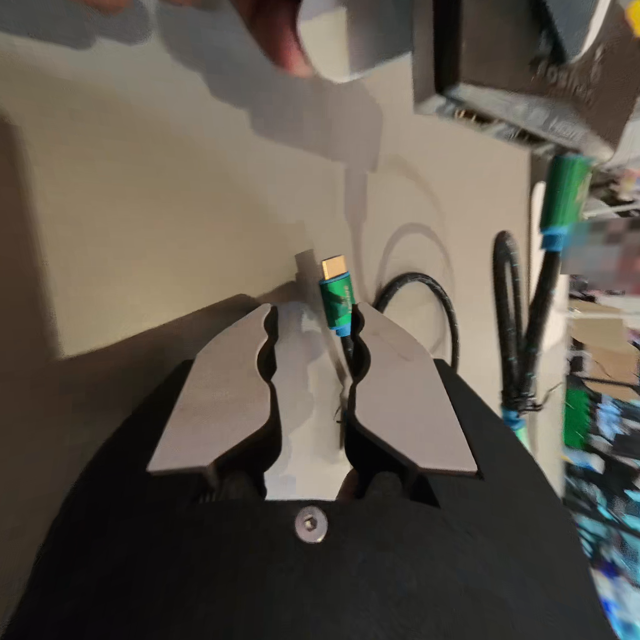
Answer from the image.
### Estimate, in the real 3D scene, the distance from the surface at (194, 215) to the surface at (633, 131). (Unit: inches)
about 118.4 inches

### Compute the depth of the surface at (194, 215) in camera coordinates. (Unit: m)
about 0.124 meters

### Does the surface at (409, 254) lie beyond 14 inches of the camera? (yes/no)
no

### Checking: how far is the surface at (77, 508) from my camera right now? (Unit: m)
about 0.055 meters

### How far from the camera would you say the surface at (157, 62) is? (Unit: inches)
about 4.4 inches

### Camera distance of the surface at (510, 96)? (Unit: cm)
about 8.3 centimeters

